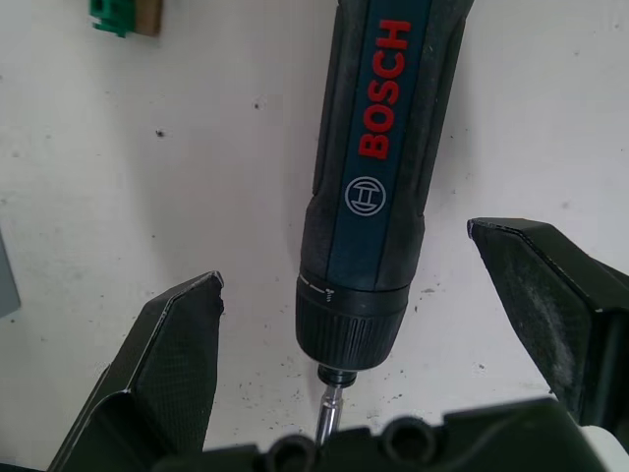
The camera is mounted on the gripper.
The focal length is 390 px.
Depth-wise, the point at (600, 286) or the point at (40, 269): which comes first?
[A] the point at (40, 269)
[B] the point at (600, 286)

[B]

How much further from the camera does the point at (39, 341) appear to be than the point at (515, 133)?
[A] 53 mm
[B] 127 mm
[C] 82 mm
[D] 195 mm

[C]

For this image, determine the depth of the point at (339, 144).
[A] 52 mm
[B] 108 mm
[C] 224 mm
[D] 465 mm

[B]

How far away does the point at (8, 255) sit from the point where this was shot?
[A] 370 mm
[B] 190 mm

[B]

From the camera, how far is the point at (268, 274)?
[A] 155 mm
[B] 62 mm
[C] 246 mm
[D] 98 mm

[A]

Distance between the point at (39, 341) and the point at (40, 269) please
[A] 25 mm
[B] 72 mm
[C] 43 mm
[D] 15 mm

[C]

